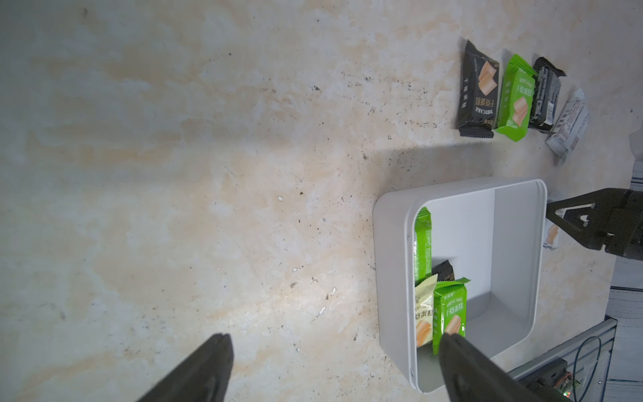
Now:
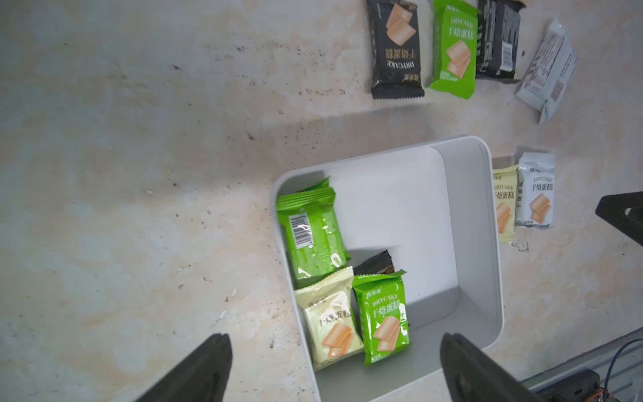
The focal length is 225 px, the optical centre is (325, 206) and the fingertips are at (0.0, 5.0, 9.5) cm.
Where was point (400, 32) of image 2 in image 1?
[487, 85]
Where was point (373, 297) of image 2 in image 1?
[448, 299]
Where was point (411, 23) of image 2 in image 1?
[494, 78]
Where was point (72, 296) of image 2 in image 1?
[202, 291]
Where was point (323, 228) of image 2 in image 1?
[424, 242]
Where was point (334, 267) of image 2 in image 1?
[426, 274]
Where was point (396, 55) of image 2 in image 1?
[482, 103]
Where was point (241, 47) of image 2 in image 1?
[368, 78]
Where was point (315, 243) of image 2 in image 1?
[417, 254]
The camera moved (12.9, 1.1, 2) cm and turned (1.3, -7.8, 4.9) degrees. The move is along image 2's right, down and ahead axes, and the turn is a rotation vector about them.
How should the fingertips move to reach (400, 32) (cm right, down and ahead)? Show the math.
Same point in image 1: (487, 85)
Lens distortion: small
Without the rotation = (487, 85) rotated by (-1.3, 7.8, -4.9) degrees = (524, 62)
Parallax in x = 524 - 400 = 124 px
Pixels from centre = 524 - 325 = 199 px
Depth = (focal length × move right - pixels from centre × move ahead) / parallax = (225 × 12.9 - 199 × 2) / 124 = (2902.5 - 398) / 124 = 2504.5 / 124 = 20.2 cm
Right of the camera ≈ 6.8 cm
Down from the camera ≈ -14.6 cm
From the fingertips = (right, down, depth) - fingertips = (6.8, -14.6, 20.2) - (0.0, 5.0, 9.5) = (6.8, -19.6, 10.7) cm
Between the fingers? no
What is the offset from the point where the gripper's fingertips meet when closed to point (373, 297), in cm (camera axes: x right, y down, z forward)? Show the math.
Same point in image 1: (448, 299)
Lens distortion: small
Without the rotation = (448, 299) rotated by (-1.3, 7.8, -4.9) degrees = (502, 301)
Parallax in x = 502 - 373 = 129 px
Pixels from centre = 502 - 325 = 177 px
Depth = (focal length × move right - pixels from centre × move ahead) / parallax = (225 × 12.9 - 177 × 2) / 129 = (2902.5 - 354) / 129 = 2548.5 / 129 = 19.8 cm
Right of the camera ≈ 4.3 cm
Down from the camera ≈ 7.5 cm
From the fingertips = (right, down, depth) - fingertips = (4.3, 7.5, 19.8) - (0.0, 5.0, 9.5) = (4.3, 2.5, 10.3) cm
Between the fingers? no
